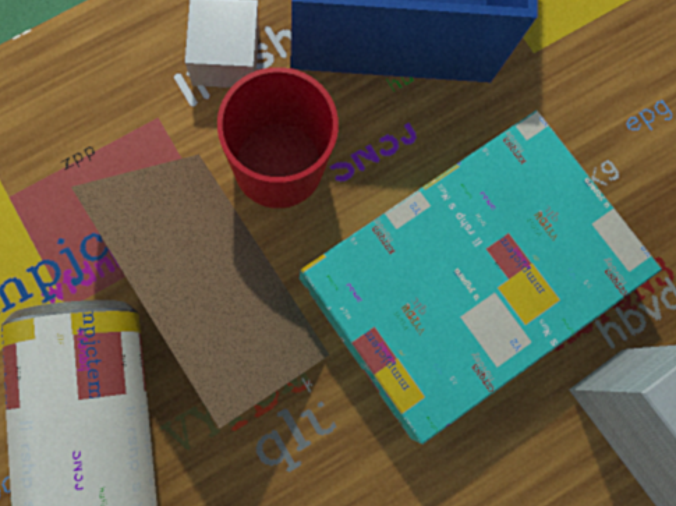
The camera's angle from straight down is 12°.
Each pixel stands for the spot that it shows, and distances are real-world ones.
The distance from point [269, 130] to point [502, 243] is 11.7 centimeters.
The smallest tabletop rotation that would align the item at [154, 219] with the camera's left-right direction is 56°.
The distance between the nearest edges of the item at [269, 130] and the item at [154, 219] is 0.8 centimeters.
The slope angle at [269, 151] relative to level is 0°.
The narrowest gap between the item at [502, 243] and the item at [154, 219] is 0.7 centimeters.
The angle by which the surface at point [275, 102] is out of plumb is 3°.
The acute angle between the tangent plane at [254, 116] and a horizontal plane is 87°.
